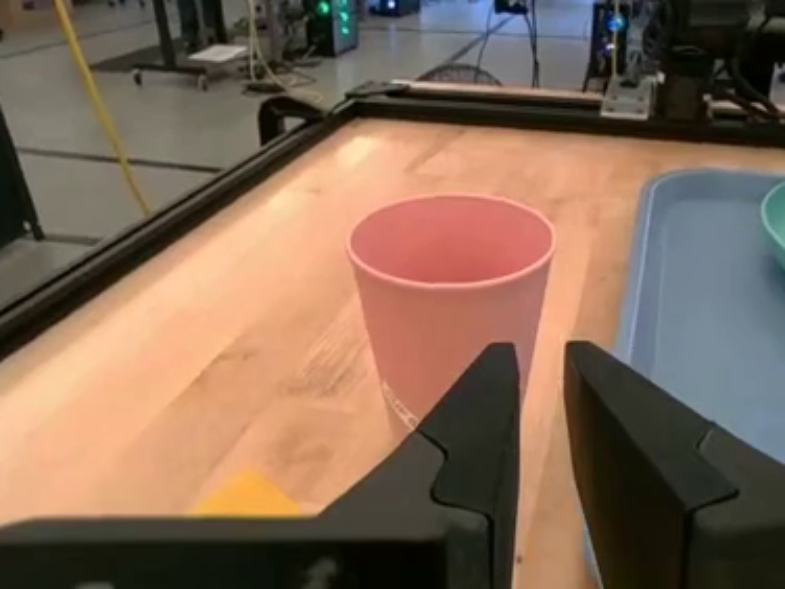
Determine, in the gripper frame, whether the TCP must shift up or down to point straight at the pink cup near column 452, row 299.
down

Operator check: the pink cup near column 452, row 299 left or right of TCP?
left

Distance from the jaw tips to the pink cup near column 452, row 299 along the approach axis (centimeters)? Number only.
11.7

